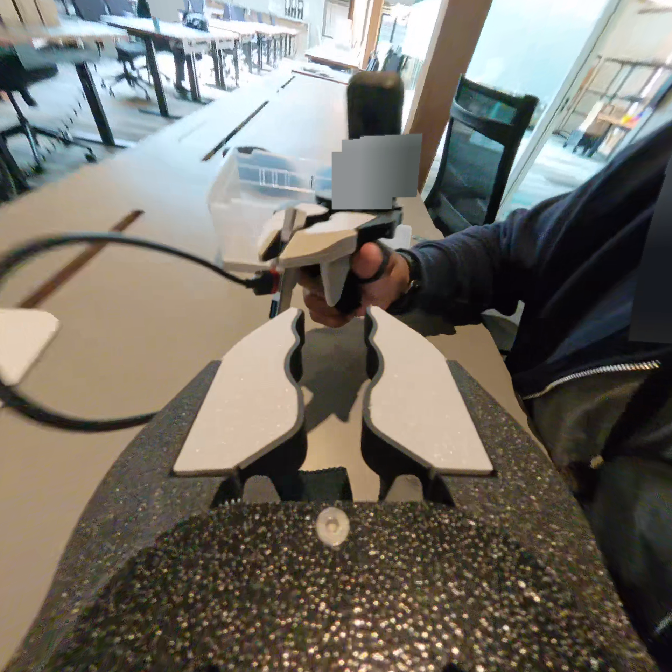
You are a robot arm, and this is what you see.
> Of point (81, 74) and point (37, 215), which lies nearer to the camera?
Point (37, 215)
> delta depth point (569, 152) vs point (503, 327)?
145.3 inches
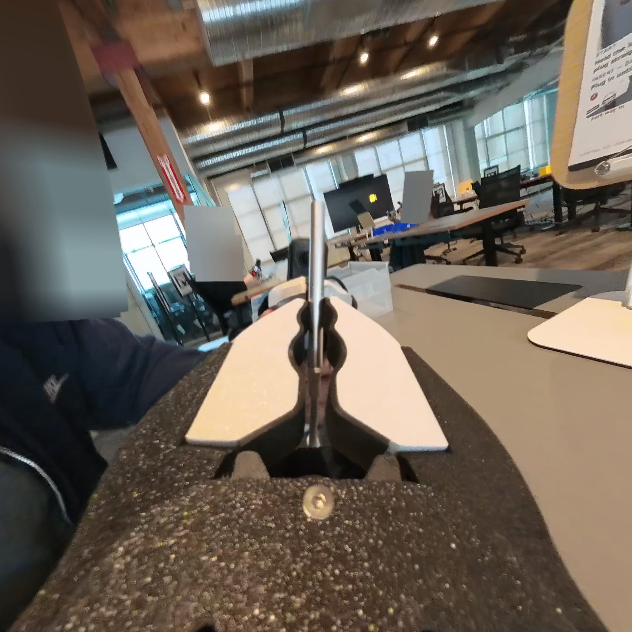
> Of point (406, 336) and point (289, 87), which lies nearer to the camera?
Point (406, 336)
> delta depth point (565, 203) vs point (46, 457)?
124.8 inches
